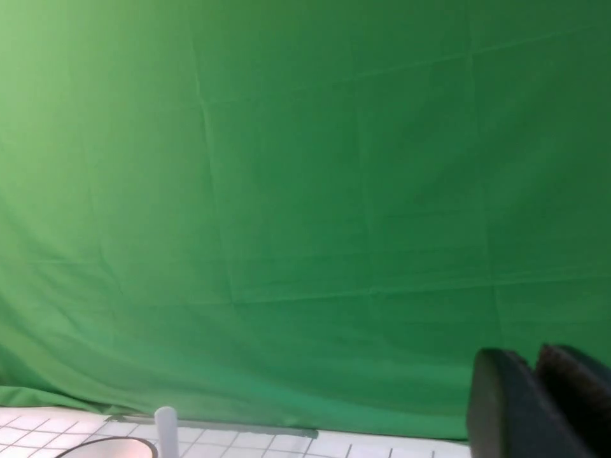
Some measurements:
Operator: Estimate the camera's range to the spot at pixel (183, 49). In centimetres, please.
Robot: 72.6
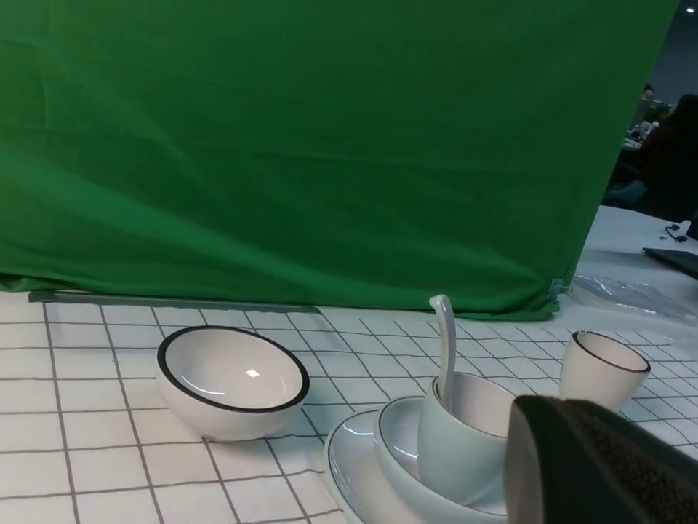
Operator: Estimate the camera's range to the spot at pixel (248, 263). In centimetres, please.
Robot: 67.7
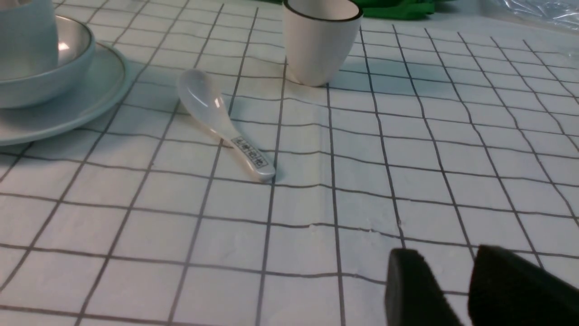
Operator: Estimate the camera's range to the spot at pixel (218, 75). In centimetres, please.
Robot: 42.9
